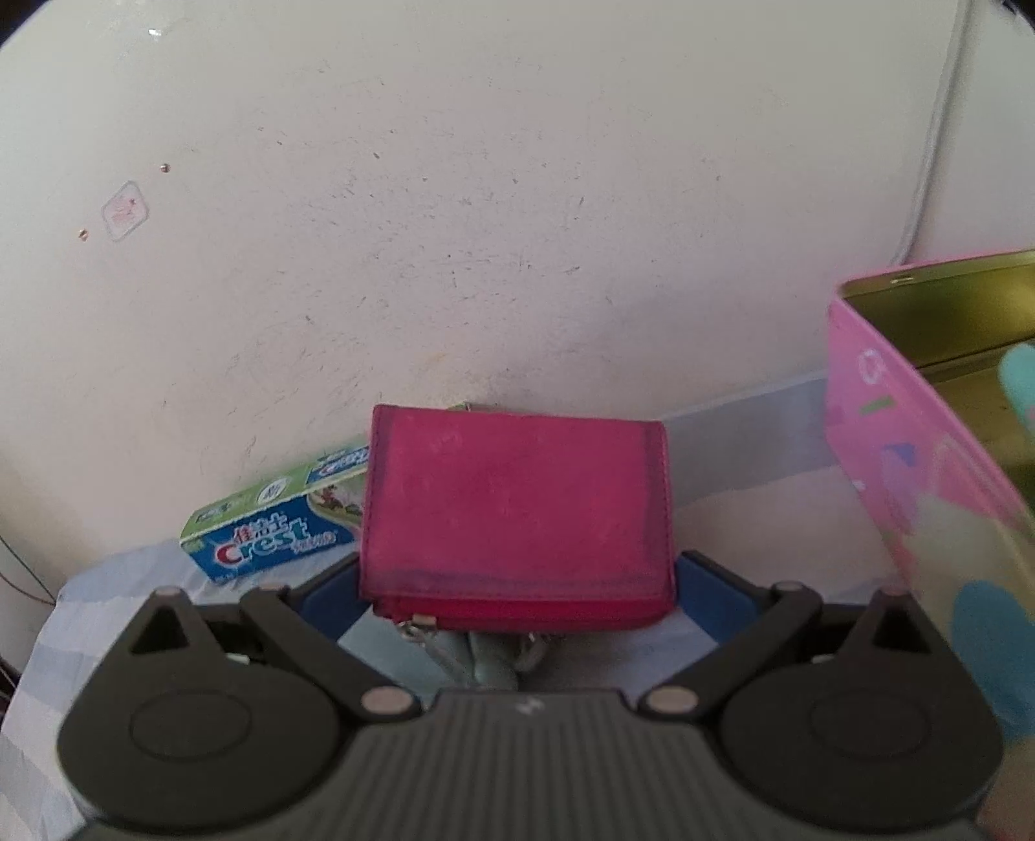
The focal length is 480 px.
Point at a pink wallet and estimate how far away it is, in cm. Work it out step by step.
Pixel: (517, 510)
Edge pixels: (362, 516), (672, 529)
Span in pixels = √((672 - 362)² + (529 - 516)²) = 310 px
True span ≈ 8.1 cm
Distance = focal length × true span / span in pixels = 480 × 8.1 / 310 = 12.5 cm
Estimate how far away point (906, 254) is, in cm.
18.4
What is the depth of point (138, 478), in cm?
27.5
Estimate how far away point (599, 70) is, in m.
0.15
